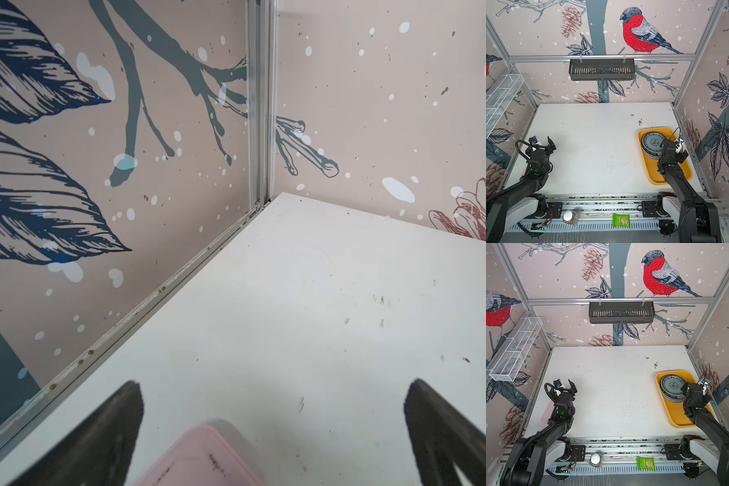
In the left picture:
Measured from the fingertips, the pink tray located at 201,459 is 12.9 cm away.
